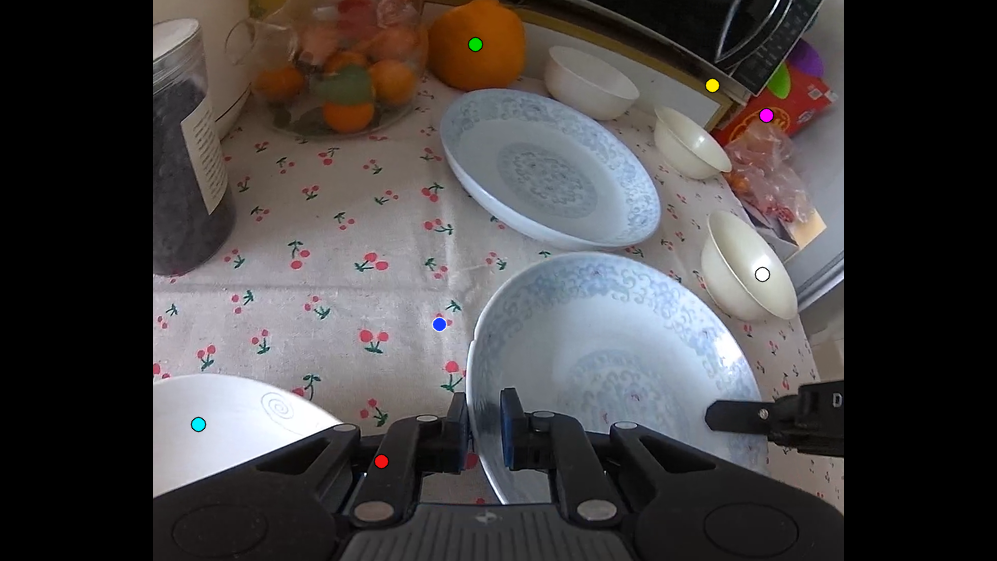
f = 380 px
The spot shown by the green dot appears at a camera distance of 285 millimeters.
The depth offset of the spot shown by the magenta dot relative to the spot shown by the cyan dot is 465 millimeters.
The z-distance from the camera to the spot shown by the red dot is 72 millimeters.
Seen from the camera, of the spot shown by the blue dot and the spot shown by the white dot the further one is the spot shown by the white dot.
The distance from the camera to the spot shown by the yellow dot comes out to 470 millimeters.
